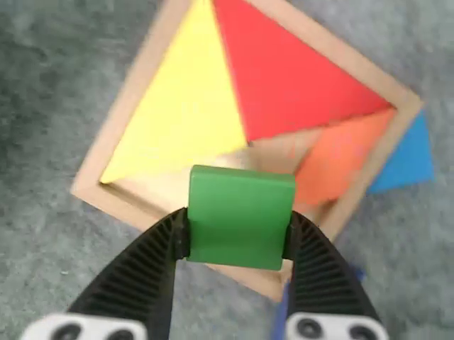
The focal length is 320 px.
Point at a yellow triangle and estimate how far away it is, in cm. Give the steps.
Location: (185, 122)
Opposite edges: (149, 87), (245, 138)
Span in pixels = sqrt((245 - 149)^2 + (138 - 87)^2) = 109 px
Physical span ≈ 4.9 cm
Distance from the camera = focal length * physical span / span in pixels = 320 * 4.9 / 109 = 14.4 cm
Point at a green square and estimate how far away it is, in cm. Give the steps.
Location: (240, 208)
Opposite edges: (188, 212), (288, 222)
Span in pixels = sqrt((288 - 188)^2 + (222 - 212)^2) = 100 px
Physical span ≈ 3.7 cm
Distance from the camera = focal length * physical span / span in pixels = 320 * 3.7 / 100 = 11.8 cm
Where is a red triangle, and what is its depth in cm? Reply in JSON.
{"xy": [292, 90], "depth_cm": 14.6}
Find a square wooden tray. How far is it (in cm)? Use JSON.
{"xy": [133, 200], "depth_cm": 15.5}
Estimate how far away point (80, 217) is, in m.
0.16
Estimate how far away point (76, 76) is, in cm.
14.6
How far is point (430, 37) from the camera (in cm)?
15.5
